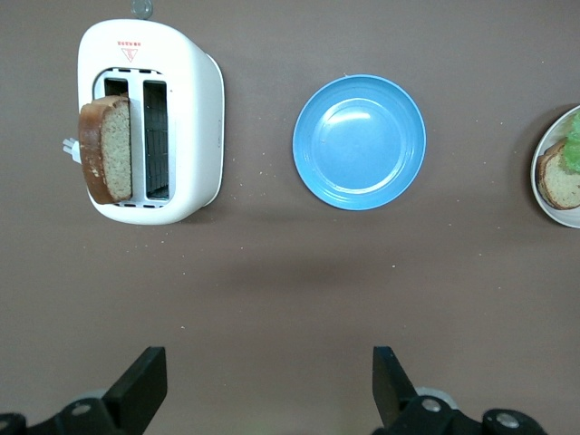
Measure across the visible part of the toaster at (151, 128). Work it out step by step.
Physical size ≈ 21.5 cm
Edge pixels: (151, 22), (151, 224)
Size in pixels = 224 - 22 = 202 px
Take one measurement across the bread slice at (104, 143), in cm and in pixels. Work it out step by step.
Physical size ≈ 10.3 cm
Edge pixels: (103, 97), (107, 203)
Size in pixels = sqrt((107 - 103)^2 + (203 - 97)^2) = 106 px
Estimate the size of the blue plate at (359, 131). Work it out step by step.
Physical size ≈ 19.6 cm
Edge pixels: (359, 75), (359, 209)
Size in pixels = 209 - 75 = 134 px
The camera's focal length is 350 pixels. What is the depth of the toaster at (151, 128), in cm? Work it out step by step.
Distance from the camera = focal length * physical size / size in pixels = 350 * 21.5 / 202 = 37.3 cm
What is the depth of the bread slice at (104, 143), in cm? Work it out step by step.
Distance from the camera = focal length * physical size / size in pixels = 350 * 10.3 / 106 = 34.0 cm
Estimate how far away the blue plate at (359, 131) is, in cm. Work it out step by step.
Distance from the camera = focal length * physical size / size in pixels = 350 * 19.6 / 134 = 51.2 cm
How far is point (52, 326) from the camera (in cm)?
60.9
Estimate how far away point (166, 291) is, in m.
0.596
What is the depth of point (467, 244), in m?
0.584
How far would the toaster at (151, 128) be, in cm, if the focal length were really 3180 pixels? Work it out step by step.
Distance from the camera = focal length * physical size / size in pixels = 3180 * 21.5 / 202 = 338.5 cm
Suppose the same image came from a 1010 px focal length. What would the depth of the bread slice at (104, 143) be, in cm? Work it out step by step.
Distance from the camera = focal length * physical size / size in pixels = 1010 * 10.3 / 106 = 98.1 cm
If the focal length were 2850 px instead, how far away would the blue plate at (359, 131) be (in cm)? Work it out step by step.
Distance from the camera = focal length * physical size / size in pixels = 2850 * 19.6 / 134 = 416.9 cm
